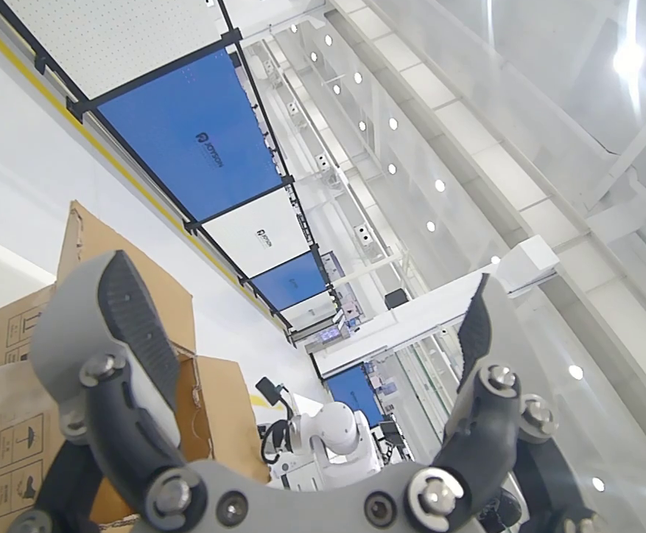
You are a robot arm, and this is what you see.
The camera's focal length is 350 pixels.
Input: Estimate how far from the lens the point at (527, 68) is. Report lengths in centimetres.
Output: approx. 483.7 cm
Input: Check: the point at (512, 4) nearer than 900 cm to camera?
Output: yes
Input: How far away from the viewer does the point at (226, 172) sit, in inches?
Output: approx. 119.6 in
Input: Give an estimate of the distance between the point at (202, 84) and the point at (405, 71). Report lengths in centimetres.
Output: approx. 532.2 cm
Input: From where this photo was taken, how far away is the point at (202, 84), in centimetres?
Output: approx. 234.2 cm
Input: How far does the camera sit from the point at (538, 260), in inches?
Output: approx. 196.3 in
